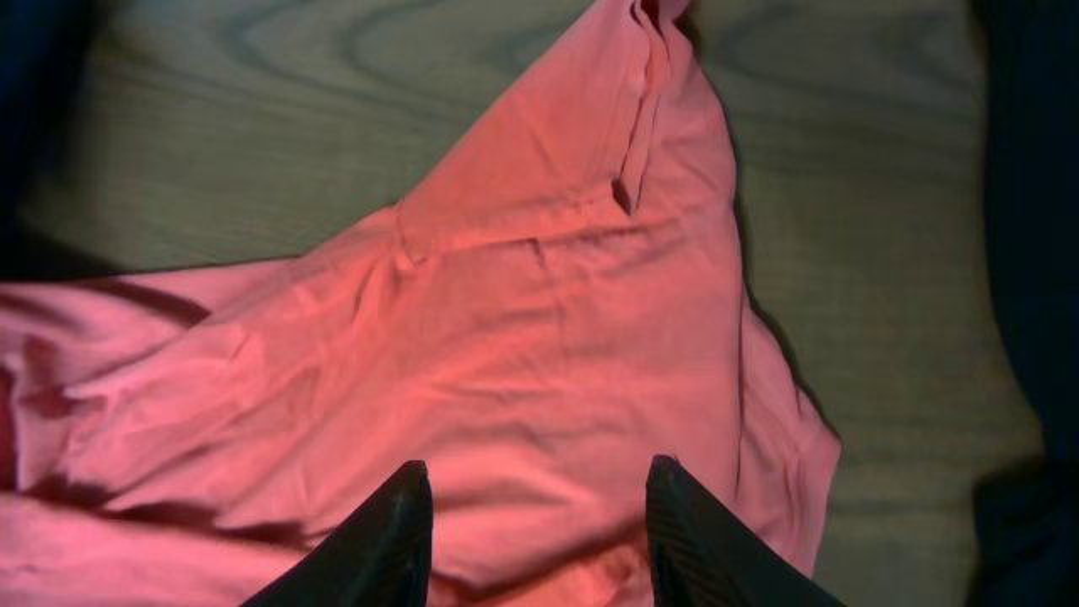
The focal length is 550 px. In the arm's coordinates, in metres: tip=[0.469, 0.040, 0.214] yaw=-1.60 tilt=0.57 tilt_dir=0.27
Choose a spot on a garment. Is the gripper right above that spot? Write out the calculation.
Garment: pixel (515, 338)
Spot straight below the gripper: (606, 407)
Error right in the image ≈ -0.053 m
Error up in the image ≈ 0.039 m
Image right, in the arm's axes = (cos(yaw), sin(yaw)) = (cos(-1.60), sin(-1.60)) = (-0.029, -1.000)
Image up, in the arm's axes = (-sin(yaw), cos(yaw)) = (1.000, -0.029)
Move = error right × image right + error up × image up = -0.053 × (-0.029, -1.000) + 0.039 × (1.000, -0.029) = (0.041, 0.052) m
Goal = tip + move = (0.469, 0.040) + (0.041, 0.052) = (0.510, 0.092) m
Distance to move = √(0.041² + 0.052²) = 0.066 m
Lined up (within 0.02 m)? 0.066 ≥ 0.02, so no
